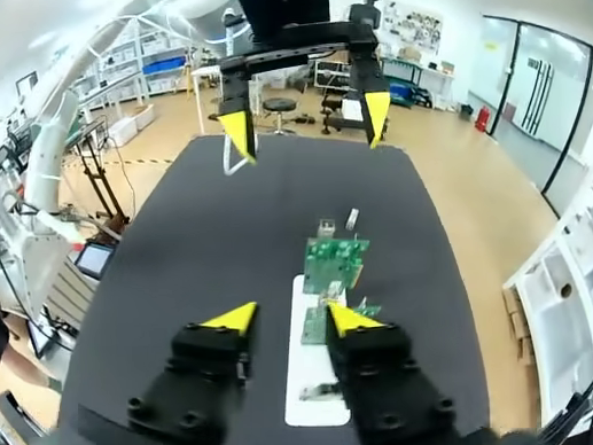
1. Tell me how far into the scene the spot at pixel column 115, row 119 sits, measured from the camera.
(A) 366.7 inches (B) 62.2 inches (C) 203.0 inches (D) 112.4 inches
(D)
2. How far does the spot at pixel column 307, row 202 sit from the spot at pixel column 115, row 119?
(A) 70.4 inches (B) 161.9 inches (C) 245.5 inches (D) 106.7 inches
(B)
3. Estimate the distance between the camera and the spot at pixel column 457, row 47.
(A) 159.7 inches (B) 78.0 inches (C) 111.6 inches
(C)
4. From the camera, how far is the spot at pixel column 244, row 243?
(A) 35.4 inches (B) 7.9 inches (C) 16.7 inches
(C)
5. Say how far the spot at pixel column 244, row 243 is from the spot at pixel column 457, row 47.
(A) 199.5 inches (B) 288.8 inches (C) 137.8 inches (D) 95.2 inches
(A)
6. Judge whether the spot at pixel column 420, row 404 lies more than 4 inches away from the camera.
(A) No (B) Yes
(A)
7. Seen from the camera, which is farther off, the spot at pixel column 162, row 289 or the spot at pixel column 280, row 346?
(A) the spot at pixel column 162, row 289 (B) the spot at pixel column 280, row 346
(A)
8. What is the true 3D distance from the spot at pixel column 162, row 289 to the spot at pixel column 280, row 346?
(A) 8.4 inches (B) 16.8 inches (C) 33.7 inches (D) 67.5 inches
(A)
